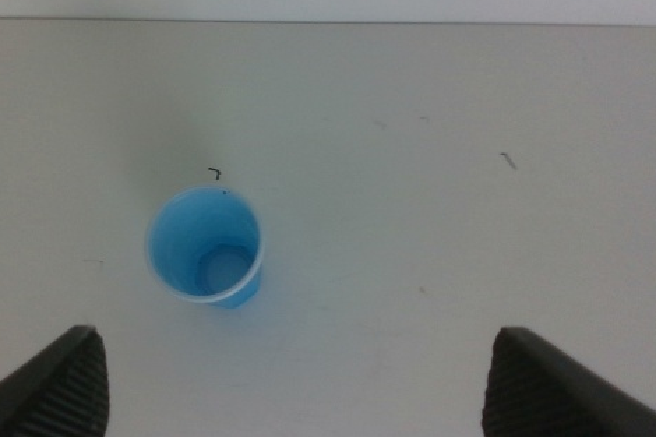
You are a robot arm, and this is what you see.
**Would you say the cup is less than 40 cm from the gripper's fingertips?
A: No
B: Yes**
B

